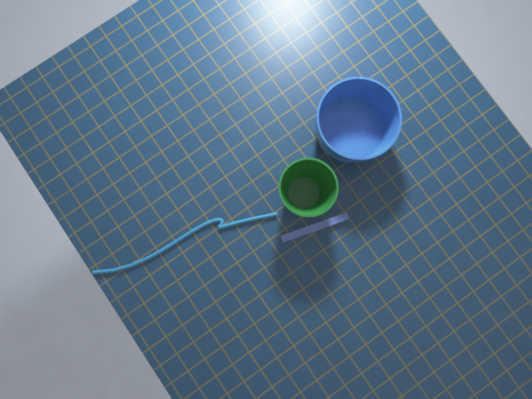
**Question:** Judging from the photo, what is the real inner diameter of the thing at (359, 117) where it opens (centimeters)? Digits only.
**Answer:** 12.1

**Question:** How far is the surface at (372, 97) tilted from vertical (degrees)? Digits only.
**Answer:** 9

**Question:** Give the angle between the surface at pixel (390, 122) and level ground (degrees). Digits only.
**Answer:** 82

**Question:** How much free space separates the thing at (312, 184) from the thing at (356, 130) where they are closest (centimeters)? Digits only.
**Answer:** 2.3

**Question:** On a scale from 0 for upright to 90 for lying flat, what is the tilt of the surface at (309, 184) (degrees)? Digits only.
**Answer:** 89

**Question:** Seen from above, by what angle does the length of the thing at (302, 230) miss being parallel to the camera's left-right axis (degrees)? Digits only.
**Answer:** 19

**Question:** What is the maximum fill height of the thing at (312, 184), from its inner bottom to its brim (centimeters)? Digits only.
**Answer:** 6.7

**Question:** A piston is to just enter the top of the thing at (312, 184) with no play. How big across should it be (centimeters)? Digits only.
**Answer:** 8.1

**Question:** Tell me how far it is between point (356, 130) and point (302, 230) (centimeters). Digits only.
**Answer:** 18.7

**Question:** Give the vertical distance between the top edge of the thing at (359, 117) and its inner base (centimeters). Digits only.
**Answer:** 5.7

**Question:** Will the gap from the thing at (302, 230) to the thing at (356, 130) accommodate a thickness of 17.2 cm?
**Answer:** No

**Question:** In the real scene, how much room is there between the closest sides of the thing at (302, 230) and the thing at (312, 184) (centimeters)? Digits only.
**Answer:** 2.4

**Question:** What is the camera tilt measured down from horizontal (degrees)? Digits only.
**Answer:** 85

